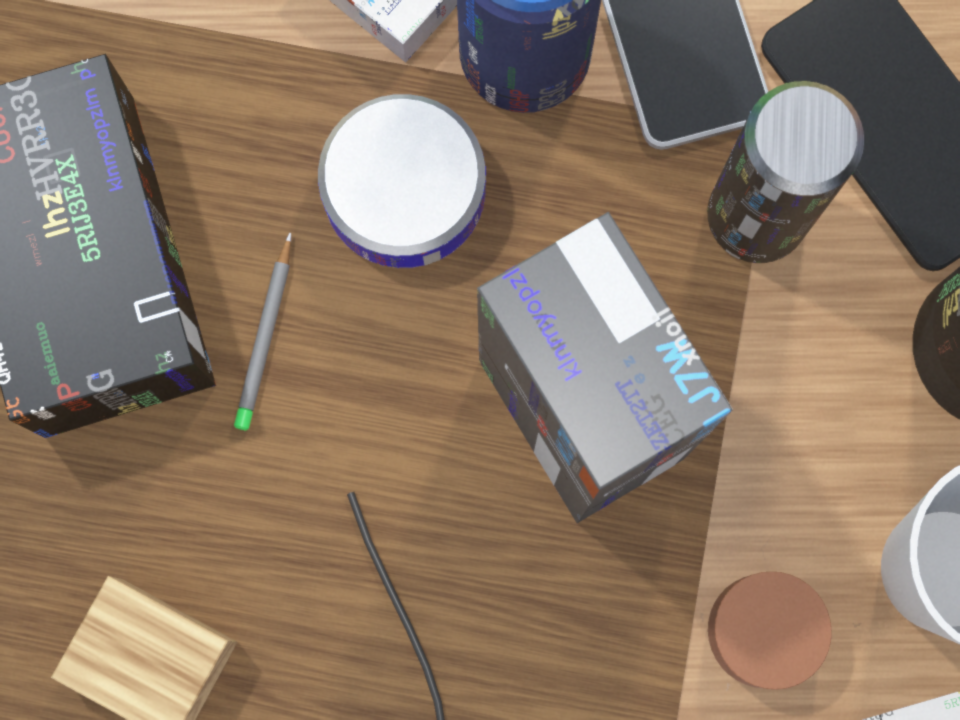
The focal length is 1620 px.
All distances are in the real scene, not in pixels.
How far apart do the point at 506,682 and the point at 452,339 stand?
17.6 centimetres

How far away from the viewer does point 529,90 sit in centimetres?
81.9

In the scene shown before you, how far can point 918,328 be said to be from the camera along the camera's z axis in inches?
32.54

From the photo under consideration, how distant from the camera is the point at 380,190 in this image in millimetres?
815

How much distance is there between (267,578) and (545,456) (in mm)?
156

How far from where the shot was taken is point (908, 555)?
71.3cm

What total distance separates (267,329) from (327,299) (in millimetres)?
35

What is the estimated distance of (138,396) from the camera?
80.0cm

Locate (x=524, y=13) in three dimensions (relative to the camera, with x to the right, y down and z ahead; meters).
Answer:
(0.020, -0.156, 0.730)

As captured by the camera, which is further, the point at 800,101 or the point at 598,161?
the point at 598,161

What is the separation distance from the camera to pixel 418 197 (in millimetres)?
814

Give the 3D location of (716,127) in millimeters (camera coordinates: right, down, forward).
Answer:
(124, -122, 848)

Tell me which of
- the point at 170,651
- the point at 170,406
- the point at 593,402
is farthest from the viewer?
the point at 170,406

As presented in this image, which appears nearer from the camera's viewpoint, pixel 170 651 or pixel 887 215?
pixel 170 651

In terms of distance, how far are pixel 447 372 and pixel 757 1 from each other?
0.262 m

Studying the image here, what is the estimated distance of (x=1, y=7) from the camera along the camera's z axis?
2.856 ft

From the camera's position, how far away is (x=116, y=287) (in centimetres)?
77.5
